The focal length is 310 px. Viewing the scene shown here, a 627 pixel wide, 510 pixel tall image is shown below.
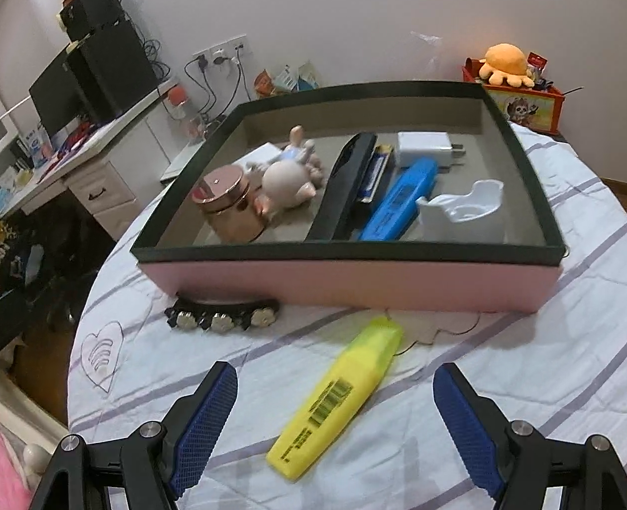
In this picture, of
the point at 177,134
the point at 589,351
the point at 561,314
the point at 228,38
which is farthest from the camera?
the point at 177,134

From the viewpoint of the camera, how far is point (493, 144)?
0.783 ft

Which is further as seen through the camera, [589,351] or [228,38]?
[228,38]

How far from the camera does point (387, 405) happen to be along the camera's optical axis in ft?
0.480

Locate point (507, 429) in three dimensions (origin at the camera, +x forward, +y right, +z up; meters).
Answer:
(0.062, 0.053, -0.047)

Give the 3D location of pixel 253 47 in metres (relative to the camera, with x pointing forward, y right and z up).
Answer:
(0.981, -0.243, 0.807)

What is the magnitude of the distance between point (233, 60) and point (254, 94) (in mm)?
179

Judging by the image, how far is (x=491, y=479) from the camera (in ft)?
0.173

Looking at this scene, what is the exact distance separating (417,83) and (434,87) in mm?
18

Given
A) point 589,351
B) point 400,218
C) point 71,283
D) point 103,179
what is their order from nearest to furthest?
point 589,351 → point 400,218 → point 103,179 → point 71,283

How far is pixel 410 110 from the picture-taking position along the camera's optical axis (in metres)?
0.299

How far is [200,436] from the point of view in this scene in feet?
0.249

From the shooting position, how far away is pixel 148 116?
98.1 centimetres

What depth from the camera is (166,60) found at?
1037mm

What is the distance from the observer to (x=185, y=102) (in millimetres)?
1031

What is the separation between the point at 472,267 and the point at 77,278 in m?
1.946

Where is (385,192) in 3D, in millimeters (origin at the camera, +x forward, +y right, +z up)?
(235, 56, 50)

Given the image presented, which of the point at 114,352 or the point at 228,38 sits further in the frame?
the point at 228,38

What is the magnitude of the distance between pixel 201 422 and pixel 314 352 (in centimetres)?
10.7

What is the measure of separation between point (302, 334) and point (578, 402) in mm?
178

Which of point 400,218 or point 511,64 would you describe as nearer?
point 400,218

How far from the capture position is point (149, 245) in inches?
8.75

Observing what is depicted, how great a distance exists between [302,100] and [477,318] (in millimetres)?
290
